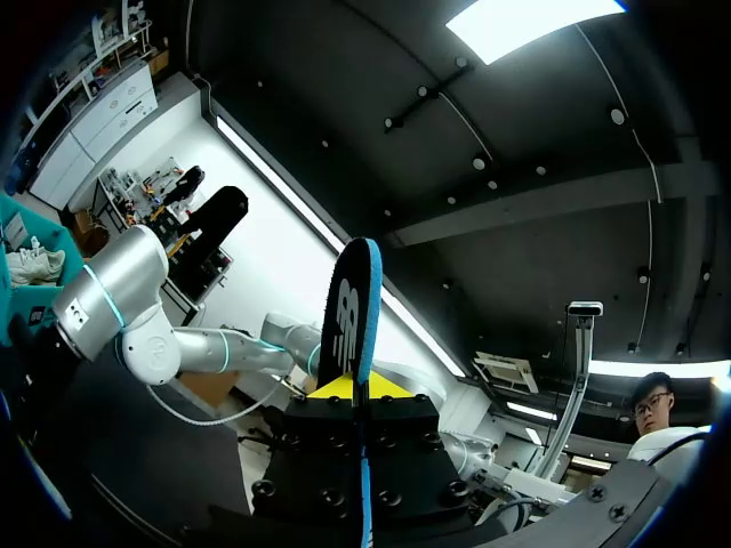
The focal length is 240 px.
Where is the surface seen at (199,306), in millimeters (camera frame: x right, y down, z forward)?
(-1823, 295, 2226)

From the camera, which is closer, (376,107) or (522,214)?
(522,214)

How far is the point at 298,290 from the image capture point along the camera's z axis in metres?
3.176

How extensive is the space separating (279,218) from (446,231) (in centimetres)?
217.3

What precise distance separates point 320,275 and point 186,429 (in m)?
2.914

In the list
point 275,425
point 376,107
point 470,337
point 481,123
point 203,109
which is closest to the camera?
point 481,123

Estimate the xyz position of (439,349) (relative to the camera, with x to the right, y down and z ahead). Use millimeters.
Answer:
(1315, 1216, 3933)

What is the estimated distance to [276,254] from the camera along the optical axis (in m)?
3.061

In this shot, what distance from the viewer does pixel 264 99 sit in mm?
2532

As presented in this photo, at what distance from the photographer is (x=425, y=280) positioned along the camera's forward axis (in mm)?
3652

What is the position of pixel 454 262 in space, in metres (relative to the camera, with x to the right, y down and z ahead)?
(1.265, -0.251, 3.204)

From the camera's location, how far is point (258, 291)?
2.902 m

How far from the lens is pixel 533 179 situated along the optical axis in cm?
141.9

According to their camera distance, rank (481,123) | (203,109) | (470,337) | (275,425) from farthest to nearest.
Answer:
(470,337) > (203,109) > (275,425) > (481,123)

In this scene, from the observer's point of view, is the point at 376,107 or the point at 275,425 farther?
the point at 376,107

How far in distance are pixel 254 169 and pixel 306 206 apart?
1090 millimetres

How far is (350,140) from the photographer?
8.828ft

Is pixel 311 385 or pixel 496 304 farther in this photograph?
pixel 496 304

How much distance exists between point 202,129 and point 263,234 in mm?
2063

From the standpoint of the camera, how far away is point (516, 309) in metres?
2.871

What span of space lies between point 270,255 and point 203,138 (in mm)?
2159

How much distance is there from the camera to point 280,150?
2.742 metres

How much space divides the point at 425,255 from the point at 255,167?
9.316 feet
